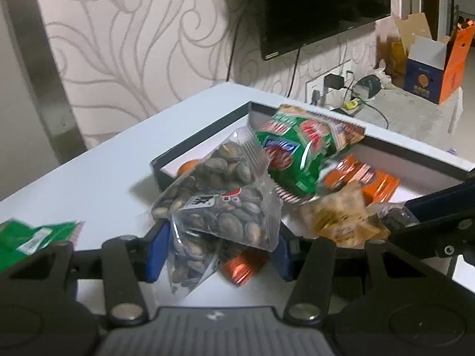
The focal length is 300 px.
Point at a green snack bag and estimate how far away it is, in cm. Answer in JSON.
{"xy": [298, 140], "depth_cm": 27.0}
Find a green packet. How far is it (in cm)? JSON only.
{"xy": [11, 241], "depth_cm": 20.3}
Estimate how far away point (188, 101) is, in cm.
53.3
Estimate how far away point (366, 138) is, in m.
0.31
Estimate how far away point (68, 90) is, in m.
0.50
